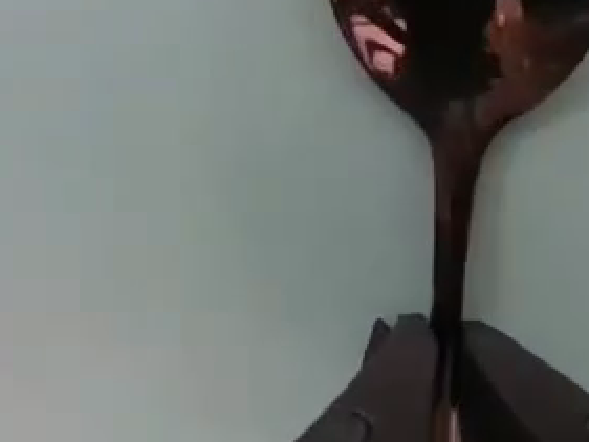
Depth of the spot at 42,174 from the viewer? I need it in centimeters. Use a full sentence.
The range from the camera to the spot at 42,174 is 10.3 centimeters.
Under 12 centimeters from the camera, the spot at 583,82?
Yes.
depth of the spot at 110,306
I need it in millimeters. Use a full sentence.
The z-distance from the camera to the spot at 110,306 is 106 millimeters.
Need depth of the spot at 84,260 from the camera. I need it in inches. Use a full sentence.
From the lens, the spot at 84,260 is about 4.1 inches away.
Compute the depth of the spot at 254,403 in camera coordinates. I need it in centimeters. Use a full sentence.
The distance from the camera to the spot at 254,403 is 10.2 centimeters.
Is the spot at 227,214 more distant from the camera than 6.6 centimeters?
Yes.
